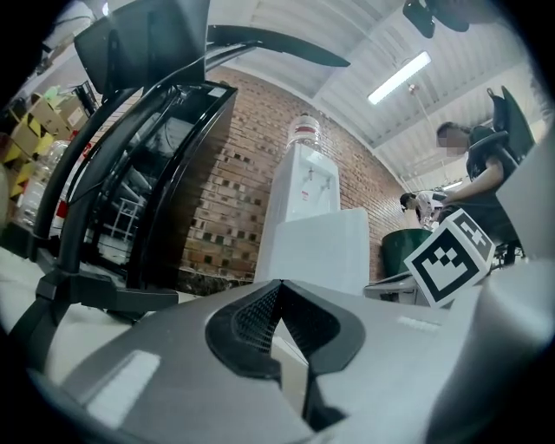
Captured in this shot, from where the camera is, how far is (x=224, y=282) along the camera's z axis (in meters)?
0.64

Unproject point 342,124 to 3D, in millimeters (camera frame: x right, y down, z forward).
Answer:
(1070, -1608, 1792)

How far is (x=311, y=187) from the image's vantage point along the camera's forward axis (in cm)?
59.0

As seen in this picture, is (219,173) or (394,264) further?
(394,264)

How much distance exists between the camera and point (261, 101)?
1.10 metres

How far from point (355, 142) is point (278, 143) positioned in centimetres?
164.4

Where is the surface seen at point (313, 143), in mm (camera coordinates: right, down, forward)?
(208, -454, 702)

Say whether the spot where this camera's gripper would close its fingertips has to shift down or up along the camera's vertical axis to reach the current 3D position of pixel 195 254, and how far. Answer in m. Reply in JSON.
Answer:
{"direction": "down", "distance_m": 0.133}

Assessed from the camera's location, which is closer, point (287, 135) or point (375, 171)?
point (287, 135)

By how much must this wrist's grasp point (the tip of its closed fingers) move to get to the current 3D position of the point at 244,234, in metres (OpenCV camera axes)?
(-0.212, 0.034, 0.649)

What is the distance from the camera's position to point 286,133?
1.12m

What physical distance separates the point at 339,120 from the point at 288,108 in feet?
3.78

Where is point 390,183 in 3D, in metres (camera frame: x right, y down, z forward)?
(2.335, -0.759, 2.189)

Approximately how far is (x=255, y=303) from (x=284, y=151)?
1166 millimetres

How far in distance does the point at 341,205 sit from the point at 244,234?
96.7 centimetres

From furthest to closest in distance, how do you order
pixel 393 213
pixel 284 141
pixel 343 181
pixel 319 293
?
pixel 393 213, pixel 343 181, pixel 284 141, pixel 319 293

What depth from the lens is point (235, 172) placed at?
2.692ft

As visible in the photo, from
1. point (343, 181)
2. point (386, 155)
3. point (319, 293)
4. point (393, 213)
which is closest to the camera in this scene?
point (319, 293)

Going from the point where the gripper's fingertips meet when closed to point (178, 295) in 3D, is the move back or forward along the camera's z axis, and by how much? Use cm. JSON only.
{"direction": "forward", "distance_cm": 16.1}

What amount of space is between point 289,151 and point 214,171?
0.48m

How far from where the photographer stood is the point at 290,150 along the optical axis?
61.5 centimetres

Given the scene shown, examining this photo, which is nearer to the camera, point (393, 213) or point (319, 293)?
point (319, 293)

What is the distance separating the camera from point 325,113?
163.9cm

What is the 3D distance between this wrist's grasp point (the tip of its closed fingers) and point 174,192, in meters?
0.41

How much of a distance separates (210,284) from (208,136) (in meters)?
0.70

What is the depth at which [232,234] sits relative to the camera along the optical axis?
0.73 meters

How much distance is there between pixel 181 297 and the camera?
0.47 meters
